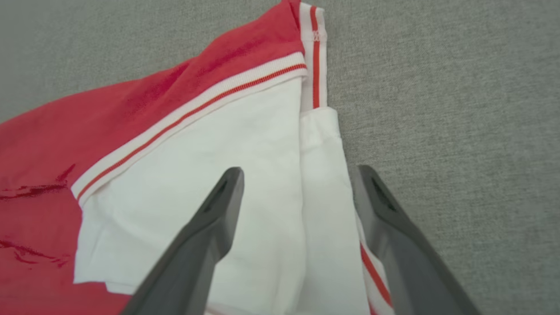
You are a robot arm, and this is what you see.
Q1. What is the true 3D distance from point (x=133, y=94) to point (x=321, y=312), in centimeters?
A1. Roughly 17.0 centimeters.

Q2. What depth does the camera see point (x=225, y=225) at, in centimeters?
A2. Roughly 8.3 centimeters.

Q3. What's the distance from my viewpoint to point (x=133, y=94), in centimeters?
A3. Roughly 18.5 centimeters.

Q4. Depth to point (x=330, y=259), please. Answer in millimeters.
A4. Roughly 131 millimeters.

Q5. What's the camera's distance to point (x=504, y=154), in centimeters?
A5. Roughly 12.4 centimeters.

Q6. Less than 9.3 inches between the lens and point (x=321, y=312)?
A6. Yes.

